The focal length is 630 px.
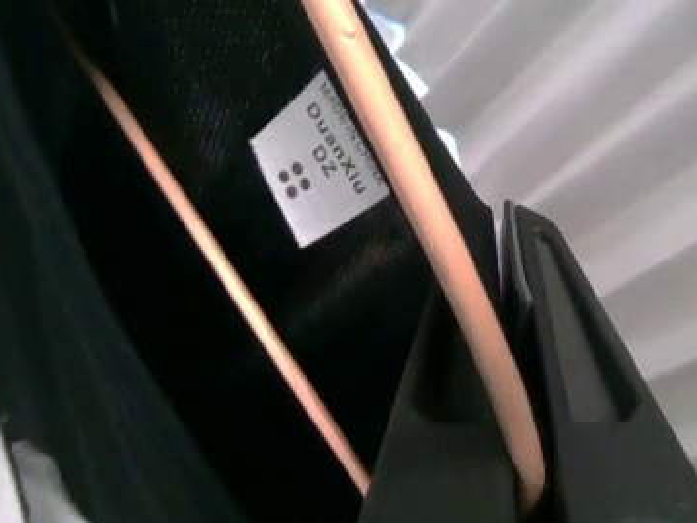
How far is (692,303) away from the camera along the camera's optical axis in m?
1.071

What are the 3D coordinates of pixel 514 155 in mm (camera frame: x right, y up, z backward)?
(373, 241, -1380)

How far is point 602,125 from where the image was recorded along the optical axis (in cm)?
117.2

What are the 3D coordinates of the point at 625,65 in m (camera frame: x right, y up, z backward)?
(0.513, 0.366, -1.097)

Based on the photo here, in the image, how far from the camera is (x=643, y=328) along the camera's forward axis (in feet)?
3.850

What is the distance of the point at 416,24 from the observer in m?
1.607

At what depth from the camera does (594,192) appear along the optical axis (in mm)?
1213

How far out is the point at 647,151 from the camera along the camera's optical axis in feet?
3.588

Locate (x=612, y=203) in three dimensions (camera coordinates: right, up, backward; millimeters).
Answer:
(520, 114, -1185)

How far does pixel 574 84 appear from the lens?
3.963 feet

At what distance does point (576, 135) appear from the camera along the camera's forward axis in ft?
4.025

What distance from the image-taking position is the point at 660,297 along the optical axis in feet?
3.693
